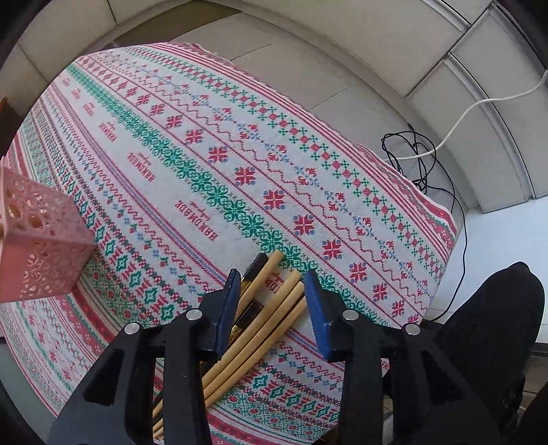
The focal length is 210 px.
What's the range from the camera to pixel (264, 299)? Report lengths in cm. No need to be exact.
15 cm
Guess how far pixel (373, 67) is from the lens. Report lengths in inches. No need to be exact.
17 in
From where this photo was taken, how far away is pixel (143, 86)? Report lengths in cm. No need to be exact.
16 cm
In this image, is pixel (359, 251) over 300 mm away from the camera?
no
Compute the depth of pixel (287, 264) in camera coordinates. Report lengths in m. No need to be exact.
0.15 m
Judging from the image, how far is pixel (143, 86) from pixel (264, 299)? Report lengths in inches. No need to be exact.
10 in
